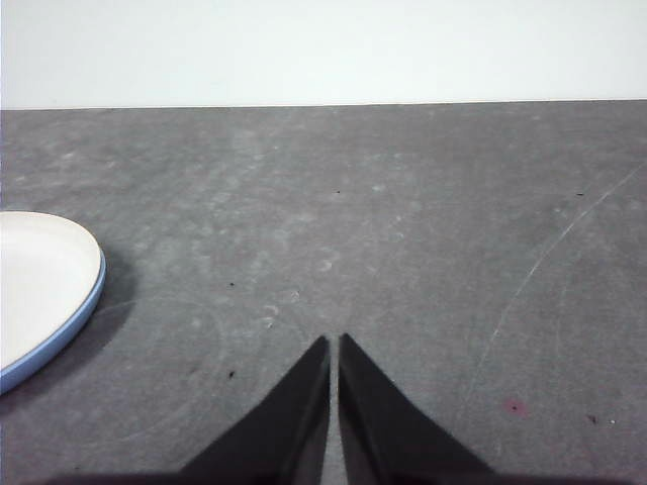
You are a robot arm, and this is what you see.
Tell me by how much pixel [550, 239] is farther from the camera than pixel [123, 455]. 137 millimeters
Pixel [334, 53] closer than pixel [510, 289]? No
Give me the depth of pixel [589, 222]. 384 millimeters
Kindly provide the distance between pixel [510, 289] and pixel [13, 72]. 835 millimeters
